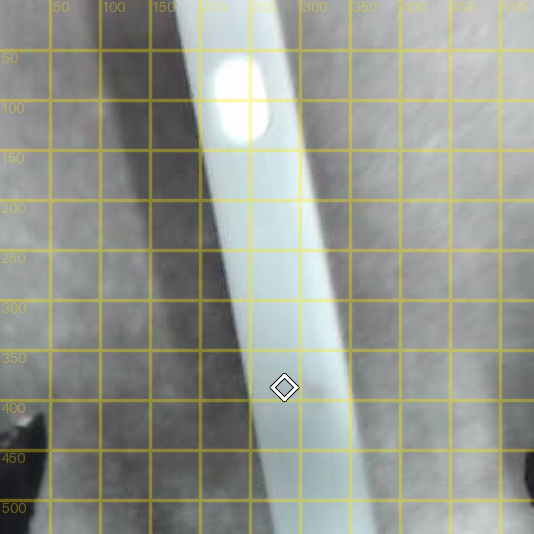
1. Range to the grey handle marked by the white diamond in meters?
0.134 m.
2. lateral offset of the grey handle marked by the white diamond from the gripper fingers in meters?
0.003 m left.
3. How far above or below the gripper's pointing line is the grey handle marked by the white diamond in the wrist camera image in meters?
0.007 m up.
